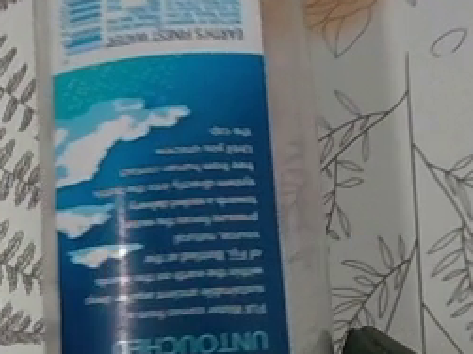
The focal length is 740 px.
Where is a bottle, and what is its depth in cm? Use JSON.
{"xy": [187, 296], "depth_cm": 12.7}
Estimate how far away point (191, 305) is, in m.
0.126
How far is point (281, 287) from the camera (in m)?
0.128
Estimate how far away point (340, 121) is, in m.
0.189
